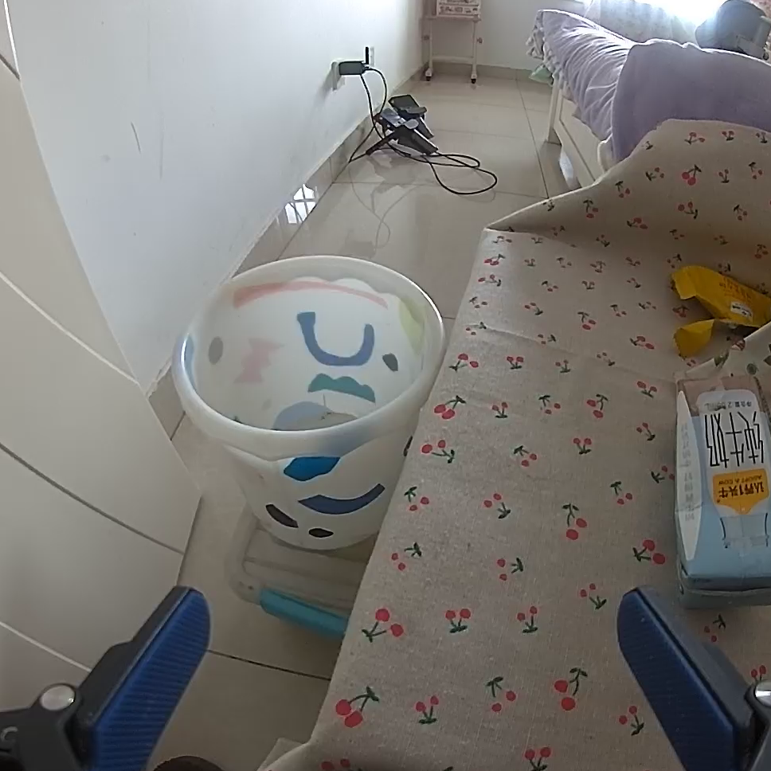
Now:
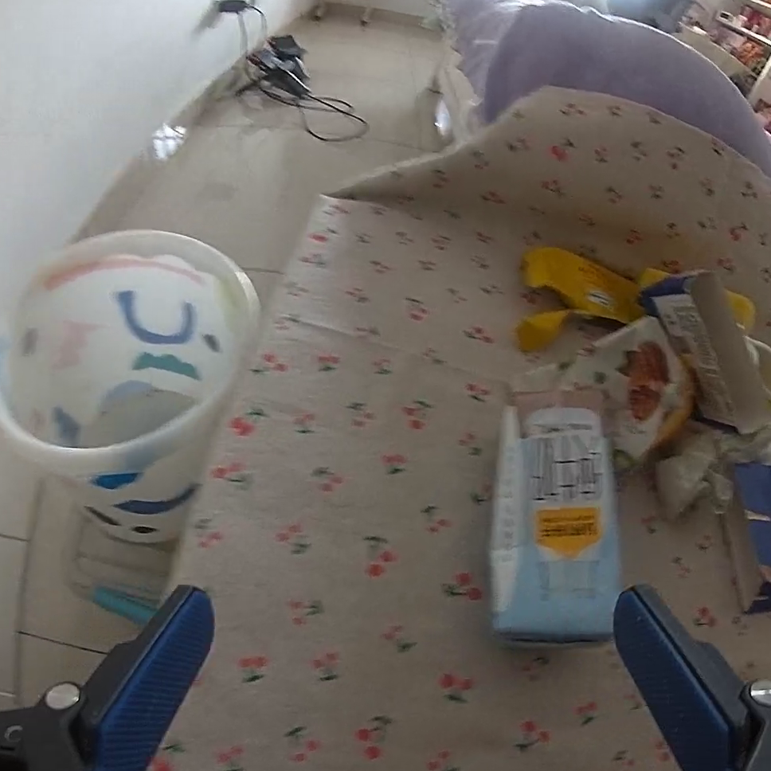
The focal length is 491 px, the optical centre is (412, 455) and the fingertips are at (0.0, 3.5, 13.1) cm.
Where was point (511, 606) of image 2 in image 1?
[697, 556]
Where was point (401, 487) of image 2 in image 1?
[589, 466]
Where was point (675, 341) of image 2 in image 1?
out of view
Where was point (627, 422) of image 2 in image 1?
out of view
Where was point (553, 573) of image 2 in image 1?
[732, 526]
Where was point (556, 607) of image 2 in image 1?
[736, 554]
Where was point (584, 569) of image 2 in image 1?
[757, 520]
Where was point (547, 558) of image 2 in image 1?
[725, 514]
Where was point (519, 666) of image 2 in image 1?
[701, 627]
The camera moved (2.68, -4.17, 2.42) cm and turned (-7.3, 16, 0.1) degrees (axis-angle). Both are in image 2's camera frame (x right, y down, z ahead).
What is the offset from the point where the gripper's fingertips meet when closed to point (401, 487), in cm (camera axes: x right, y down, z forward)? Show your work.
Same point in image 1: (589, 466)
Lens distortion: small
Without the rotation = (589, 466) rotated by (7.3, -16, -0.1) degrees = (445, 404)
Shift in y = 404 - 487 = -83 px
Pixels from centre = 404 - 455 = -51 px
Depth = (focal length × move down - pixels from centre × move ahead) / shift = (491 × (-4.17) - (-51) × 2.42) / (-83) = (-2047.47 - (-123.42)) / (-83) = -1924.05 / (-83) = 23.2 cm
Right of the camera = (x - centre x) × depth / focal length = (401 - 412) × 23.2 / 491 = -0.5 cm
Down from the camera = (y - centre y) × depth / focal length = (487 - 455) × 23.2 / 491 = 1.5 cm
From the fingertips = (right, down, depth) - fingertips = (-0.5, 1.5, 23.2) - (0.0, 3.5, 13.1) = (-0.5, -2.0, 10.1) cm
Between the fingers? no
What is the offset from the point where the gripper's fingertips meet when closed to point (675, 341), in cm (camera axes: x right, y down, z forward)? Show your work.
Same point in image 1: out of view, so can't triangulate
Depth ≈ 24.4 cm
Right of the camera ≈ 14.9 cm
Down from the camera ≈ -6.5 cm
From the fingertips = (right, down, depth) - fingertips = (14.9, -6.5, 24.4) - (0.0, 3.5, 13.1) = (14.9, -10.0, 11.3) cm
Between the fingers? no
